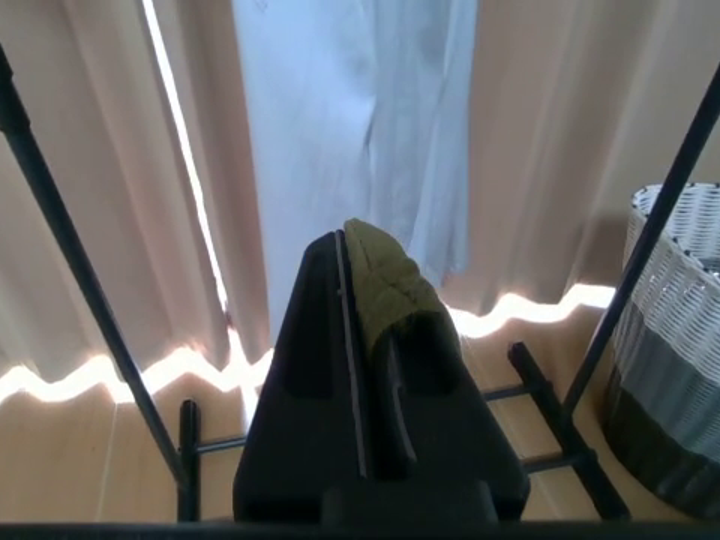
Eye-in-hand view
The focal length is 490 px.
Operator: In this picture, how far from the camera is the point at (635, 423)? Answer in mm. Roughly is fine. Digits only.
Robot: 904
Operator: Say the depth of the point at (171, 402). Answer in mm. Roughly is fine. Digits only.
Robot: 1031
Operator: How far is the point at (143, 128) from where the picture was taken? Answer in mm. Roughly is fine. Digits only.
Robot: 705
Operator: In three-dimensional space, how far apart are the point at (608, 39) and the point at (143, 128)? Answer in mm. Roughly is fine. Digits only.
Robot: 713
Operator: Give me the depth of the point at (203, 296). Answer in mm. Roughly is fine. Digits only.
Robot: 945
